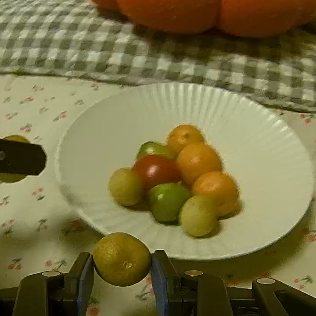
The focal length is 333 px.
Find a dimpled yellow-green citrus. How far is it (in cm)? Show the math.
Location: (122, 259)
Endpoints: (122, 232), (122, 286)
Span in the image = 286 − 232 = 54 px
True span ≈ 2.2 cm
Depth = focal length × true span / span in the image = 333 × 2.2 / 54 = 13.6 cm
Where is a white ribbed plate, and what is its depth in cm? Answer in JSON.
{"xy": [265, 138], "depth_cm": 28.6}
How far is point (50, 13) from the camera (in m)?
0.456
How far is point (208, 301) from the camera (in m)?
0.080
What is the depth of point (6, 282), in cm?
22.6
